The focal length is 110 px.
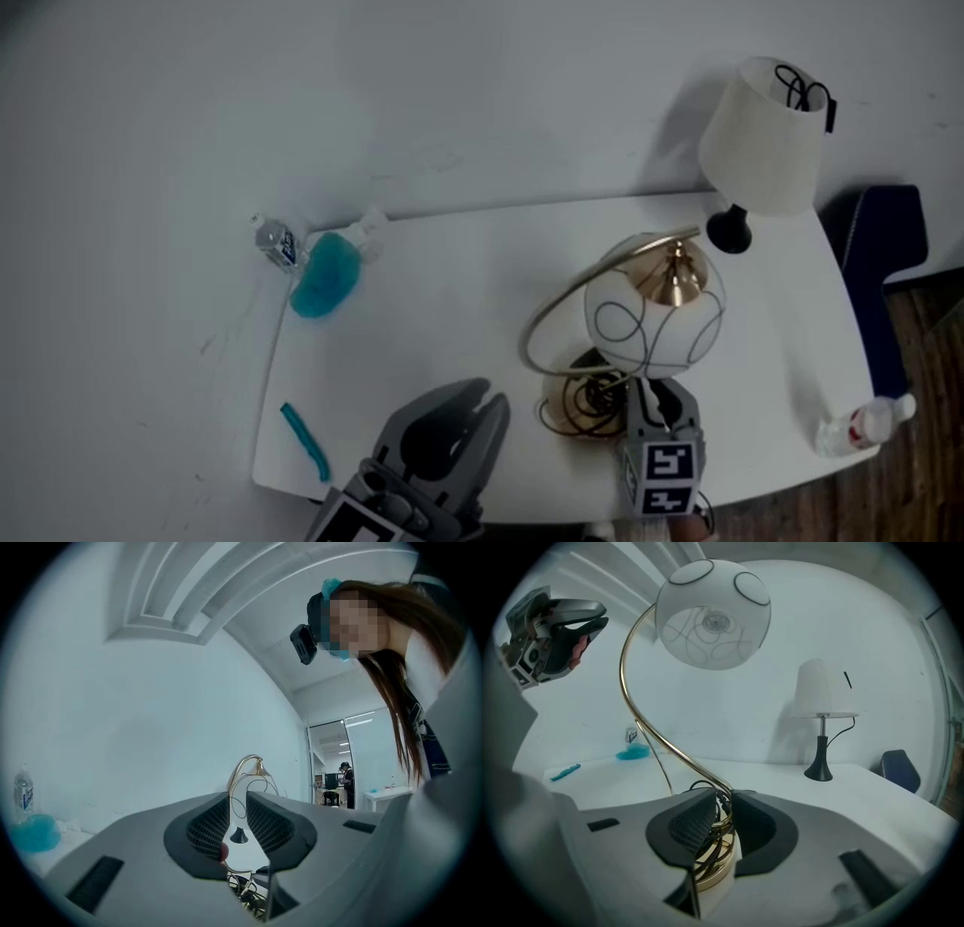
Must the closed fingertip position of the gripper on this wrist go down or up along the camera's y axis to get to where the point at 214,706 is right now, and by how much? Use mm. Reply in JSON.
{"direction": "up", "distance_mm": 231}

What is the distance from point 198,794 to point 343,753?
9.386ft

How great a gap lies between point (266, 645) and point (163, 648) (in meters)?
1.764

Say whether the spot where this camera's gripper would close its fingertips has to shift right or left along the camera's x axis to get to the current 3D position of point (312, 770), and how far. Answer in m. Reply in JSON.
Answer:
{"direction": "right", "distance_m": 1.435}

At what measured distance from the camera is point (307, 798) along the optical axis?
177.2 cm

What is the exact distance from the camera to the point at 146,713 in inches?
15.96

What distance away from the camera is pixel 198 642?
0.681 meters

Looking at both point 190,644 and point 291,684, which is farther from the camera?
point 291,684

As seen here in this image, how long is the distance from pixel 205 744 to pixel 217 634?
1057mm

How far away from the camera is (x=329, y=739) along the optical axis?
2152 millimetres

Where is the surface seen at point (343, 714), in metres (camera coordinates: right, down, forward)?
(2.035, -0.381, 1.793)

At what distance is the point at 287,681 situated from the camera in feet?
7.832

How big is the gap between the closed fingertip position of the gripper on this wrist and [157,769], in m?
0.467

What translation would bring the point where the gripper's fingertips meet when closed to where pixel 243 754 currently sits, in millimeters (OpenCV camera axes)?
(13, 94, 681)

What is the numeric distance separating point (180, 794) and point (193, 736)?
0.290 m

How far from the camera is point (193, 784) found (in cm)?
50.1

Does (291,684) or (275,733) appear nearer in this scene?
(275,733)

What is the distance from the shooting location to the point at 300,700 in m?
2.467

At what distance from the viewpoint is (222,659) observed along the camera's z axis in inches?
33.05

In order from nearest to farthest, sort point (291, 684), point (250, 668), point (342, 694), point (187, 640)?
1. point (187, 640)
2. point (250, 668)
3. point (342, 694)
4. point (291, 684)

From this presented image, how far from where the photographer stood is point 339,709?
6.039ft

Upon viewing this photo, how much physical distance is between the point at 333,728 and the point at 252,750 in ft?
7.336

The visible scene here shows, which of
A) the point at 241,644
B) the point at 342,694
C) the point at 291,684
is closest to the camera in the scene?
the point at 241,644

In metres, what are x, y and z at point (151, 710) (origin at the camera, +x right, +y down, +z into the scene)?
(-0.397, -0.105, 0.422)

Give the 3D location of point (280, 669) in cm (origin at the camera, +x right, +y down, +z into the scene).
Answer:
(84.8, -138.7, 215.0)

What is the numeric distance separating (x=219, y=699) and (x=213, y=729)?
22.4cm
